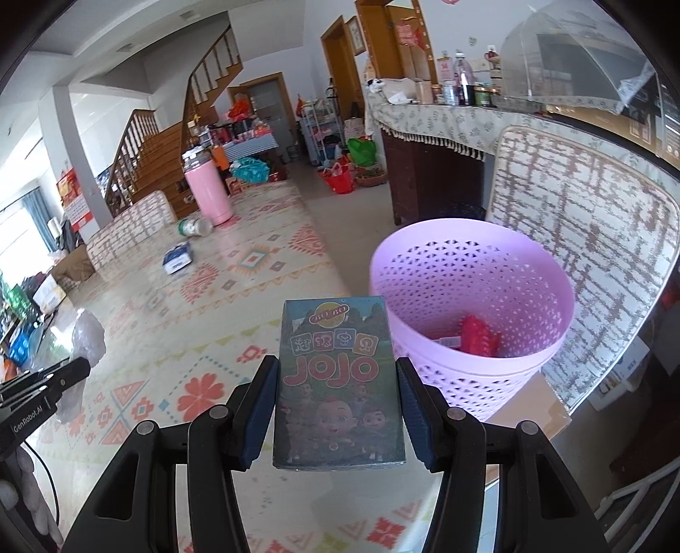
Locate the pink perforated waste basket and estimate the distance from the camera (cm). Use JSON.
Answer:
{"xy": [472, 272], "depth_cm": 32.4}

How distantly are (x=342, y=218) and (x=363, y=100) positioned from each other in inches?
81.50

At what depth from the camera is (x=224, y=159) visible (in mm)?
2412

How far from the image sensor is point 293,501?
12.6 centimetres

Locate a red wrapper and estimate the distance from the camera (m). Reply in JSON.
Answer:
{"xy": [480, 336], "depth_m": 0.319}

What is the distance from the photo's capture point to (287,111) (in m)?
3.94

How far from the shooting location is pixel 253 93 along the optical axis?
3598mm

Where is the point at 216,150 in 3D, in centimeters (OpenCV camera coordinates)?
(-131.5, -157.7, 235.3)

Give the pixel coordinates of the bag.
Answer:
(87,336)

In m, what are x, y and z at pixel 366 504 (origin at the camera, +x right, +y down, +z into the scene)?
(0.019, 0.126, 0.118)

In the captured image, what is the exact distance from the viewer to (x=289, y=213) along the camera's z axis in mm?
469

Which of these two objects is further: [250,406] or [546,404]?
[546,404]

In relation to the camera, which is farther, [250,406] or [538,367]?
[538,367]

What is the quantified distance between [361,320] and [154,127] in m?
5.93

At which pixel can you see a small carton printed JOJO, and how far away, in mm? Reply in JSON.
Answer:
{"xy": [338, 383], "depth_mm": 109}

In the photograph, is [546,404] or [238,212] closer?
[546,404]

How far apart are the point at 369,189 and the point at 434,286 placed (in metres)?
2.42

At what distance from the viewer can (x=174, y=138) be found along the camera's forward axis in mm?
3084

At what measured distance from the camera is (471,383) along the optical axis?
170 mm

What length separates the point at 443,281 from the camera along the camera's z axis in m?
0.34

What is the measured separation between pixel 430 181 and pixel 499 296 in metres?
1.24
